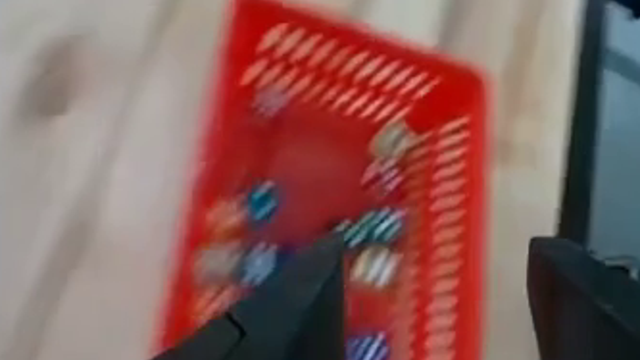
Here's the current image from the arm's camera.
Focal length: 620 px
Point (304, 37) is at a depth of 24.5 centimetres.
Point (116, 68) is at a depth of 26.4 centimetres.
Point (587, 0) is at a depth of 38.4 centimetres.
Point (606, 316) is at a depth of 7.2 centimetres.
Point (210, 266) is at a depth of 24.3 centimetres.
Point (172, 353) is at a depth of 6.9 centimetres.
